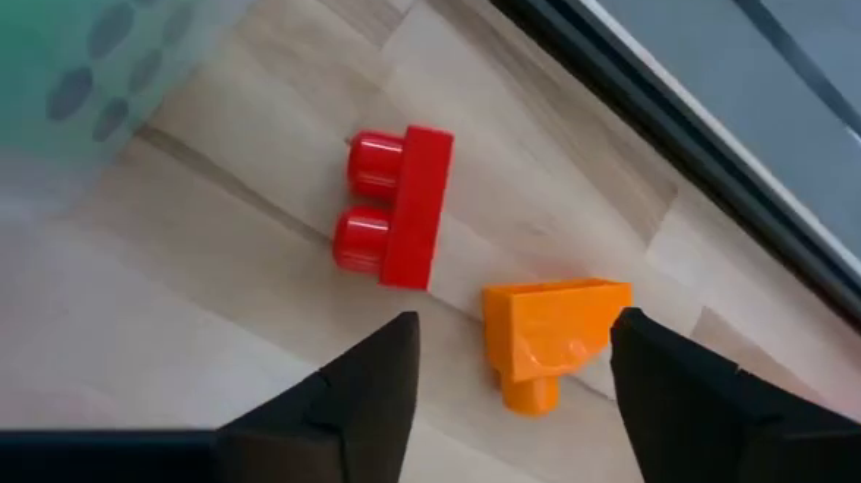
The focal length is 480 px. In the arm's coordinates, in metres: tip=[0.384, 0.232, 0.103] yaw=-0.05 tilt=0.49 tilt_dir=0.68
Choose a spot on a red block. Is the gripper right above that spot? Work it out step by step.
Red block: pixel (397, 207)
Going straight down, the gripper lands at: (420, 289)
Offset right in the picture ≈ -0.009 m
Offset up in the picture ≈ 0.032 m
Picture right, in the arm's axes = (cos(yaw), sin(yaw)) = (cos(-0.05), sin(-0.05)) = (0.999, -0.050)
Picture up, in the arm's axes = (-sin(yaw), cos(yaw)) = (0.050, 0.999)
Move = offset right · picture right + offset up · picture up = -0.009 · (0.999, -0.050) + 0.032 · (0.050, 0.999) = (-0.007, 0.032) m
New position = tip + move = (0.384, 0.232) + (-0.007, 0.032) = (0.377, 0.264) m
Distance to move = √((-0.007)² + 0.032²) = 0.033 m
Lined up (within 0.02 m)? 0.033 ≥ 0.02, so no
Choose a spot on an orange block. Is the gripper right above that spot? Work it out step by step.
Orange block: pixel (552, 334)
Going straight down, the gripper lands at: (420, 289)
Offset right in the picture ≈ 0.059 m
Offset up in the picture ≈ -0.023 m
Picture right, in the arm's axes = (cos(yaw), sin(yaw)) = (cos(-0.05), sin(-0.05)) = (0.999, -0.050)
Picture up, in the arm's axes = (-sin(yaw), cos(yaw)) = (0.050, 0.999)
Move = offset right · picture right + offset up · picture up = 0.059 · (0.999, -0.050) + (-0.023) · (0.050, 0.999) = (0.058, -0.026) m
New position = tip + move = (0.384, 0.232) + (0.058, -0.026) = (0.442, 0.206) m
Distance to move = √(0.058² + (-0.026)²) = 0.064 m
Lined up (within 0.02 m)? 0.064 ≥ 0.02, so no
